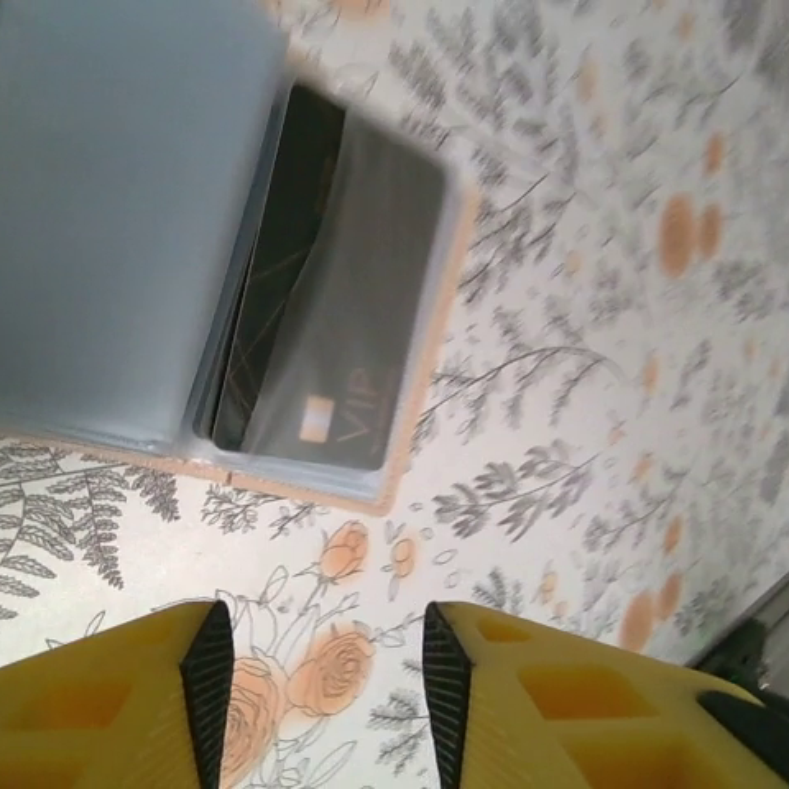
1. In its own camera frame, must the tool tip rise or drop to point straight at the dark VIP credit card seen at [336, 329]?
Up
2. how far in front of the tool tip is the dark VIP credit card seen at [336, 329], along the approach
A rough figure will do.
About 83 mm
3. left/right distance from the fingertips to the dark VIP credit card seen at [336, 329]
A rough figure will do.
3 mm to the right
